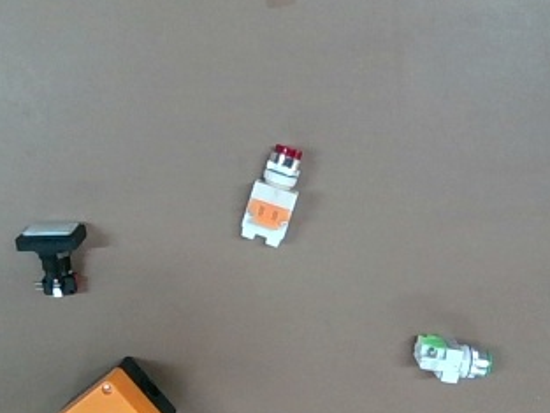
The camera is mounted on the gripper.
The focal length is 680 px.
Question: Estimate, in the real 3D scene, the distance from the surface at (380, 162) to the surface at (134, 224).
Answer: The actual distance between the surface at (380, 162) and the surface at (134, 224) is close to 21.9 centimetres.

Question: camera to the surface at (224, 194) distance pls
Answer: The surface at (224, 194) has a depth from the camera of 59.2 centimetres.

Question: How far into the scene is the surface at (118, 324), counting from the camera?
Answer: Measured from the camera, the surface at (118, 324) is 61.2 centimetres away.

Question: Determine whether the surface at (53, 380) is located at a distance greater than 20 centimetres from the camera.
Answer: yes

